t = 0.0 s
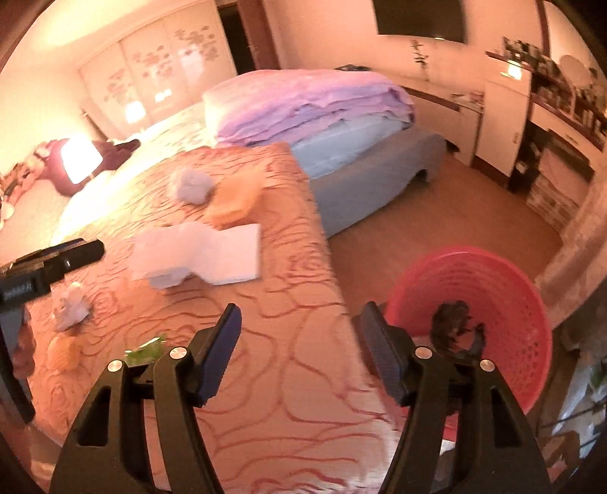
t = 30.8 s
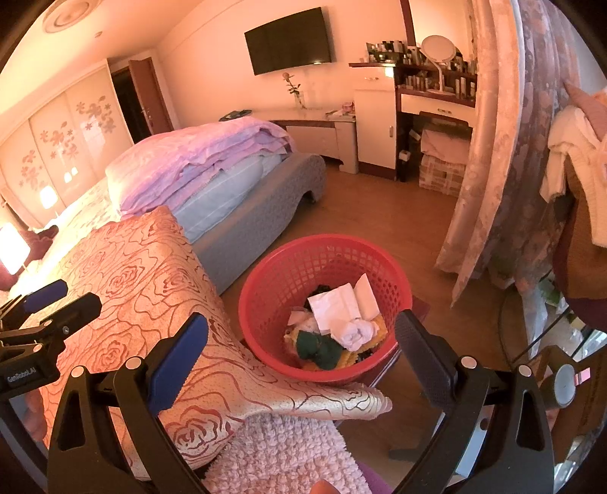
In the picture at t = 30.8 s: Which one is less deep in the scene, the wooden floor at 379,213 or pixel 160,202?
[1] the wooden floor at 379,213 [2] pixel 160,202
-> [2] pixel 160,202
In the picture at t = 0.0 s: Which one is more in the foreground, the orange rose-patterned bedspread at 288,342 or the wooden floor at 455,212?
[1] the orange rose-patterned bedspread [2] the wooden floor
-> [1] the orange rose-patterned bedspread
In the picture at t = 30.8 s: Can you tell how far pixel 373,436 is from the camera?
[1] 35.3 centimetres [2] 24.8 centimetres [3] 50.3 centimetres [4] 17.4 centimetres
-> [3] 50.3 centimetres
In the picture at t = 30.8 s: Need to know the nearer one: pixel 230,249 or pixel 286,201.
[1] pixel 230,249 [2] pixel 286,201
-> [1] pixel 230,249
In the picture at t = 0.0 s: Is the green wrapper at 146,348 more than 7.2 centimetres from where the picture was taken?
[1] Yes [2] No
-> [1] Yes
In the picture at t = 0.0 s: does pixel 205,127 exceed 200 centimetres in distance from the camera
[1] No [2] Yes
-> [1] No
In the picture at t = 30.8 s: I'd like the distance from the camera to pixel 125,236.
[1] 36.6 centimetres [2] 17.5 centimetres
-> [1] 36.6 centimetres
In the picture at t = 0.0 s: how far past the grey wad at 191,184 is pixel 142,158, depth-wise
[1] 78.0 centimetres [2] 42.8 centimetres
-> [1] 78.0 centimetres
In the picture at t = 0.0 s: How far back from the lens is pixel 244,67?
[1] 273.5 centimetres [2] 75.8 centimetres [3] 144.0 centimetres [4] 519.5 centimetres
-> [1] 273.5 centimetres
